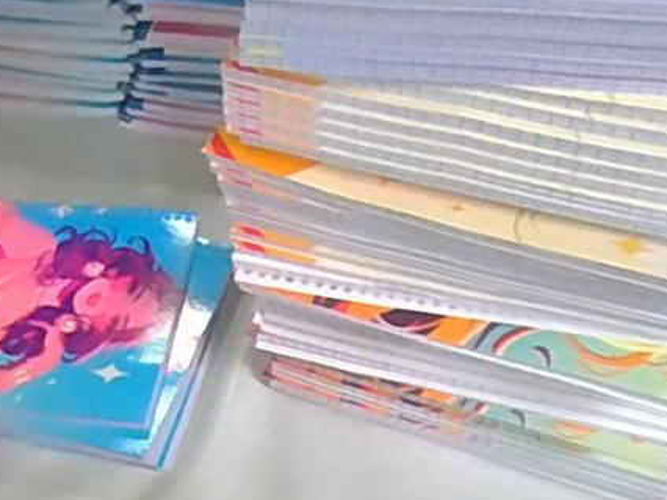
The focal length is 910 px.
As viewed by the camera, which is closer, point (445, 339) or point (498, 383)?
point (445, 339)

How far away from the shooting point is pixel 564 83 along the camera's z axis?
0.962 ft

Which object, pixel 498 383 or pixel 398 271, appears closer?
pixel 398 271

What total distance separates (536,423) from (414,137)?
0.536 ft

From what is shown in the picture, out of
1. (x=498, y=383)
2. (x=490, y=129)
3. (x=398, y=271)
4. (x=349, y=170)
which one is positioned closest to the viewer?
(x=490, y=129)

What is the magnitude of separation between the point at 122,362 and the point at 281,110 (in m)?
0.197

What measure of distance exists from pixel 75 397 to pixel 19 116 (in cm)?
29.3

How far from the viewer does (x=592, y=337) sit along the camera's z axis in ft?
1.219

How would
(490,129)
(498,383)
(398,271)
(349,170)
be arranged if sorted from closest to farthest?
(490,129) < (349,170) < (398,271) < (498,383)

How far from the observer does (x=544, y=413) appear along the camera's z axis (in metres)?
0.411

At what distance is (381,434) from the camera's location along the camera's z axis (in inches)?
19.14

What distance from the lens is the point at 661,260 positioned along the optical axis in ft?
1.021

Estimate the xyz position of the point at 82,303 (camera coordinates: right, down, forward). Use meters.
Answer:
(-0.140, 0.030, 0.493)

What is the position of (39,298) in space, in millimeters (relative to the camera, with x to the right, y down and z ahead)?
(-165, 27, 497)

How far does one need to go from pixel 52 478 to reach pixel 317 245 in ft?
0.628

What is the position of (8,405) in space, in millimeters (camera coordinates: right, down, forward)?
(-168, 80, 451)

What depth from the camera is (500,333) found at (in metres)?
0.375

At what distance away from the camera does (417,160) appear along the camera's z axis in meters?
0.326

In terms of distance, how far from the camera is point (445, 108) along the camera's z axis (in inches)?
12.19

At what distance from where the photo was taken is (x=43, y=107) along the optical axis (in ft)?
2.192

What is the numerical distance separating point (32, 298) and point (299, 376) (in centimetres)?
16.0
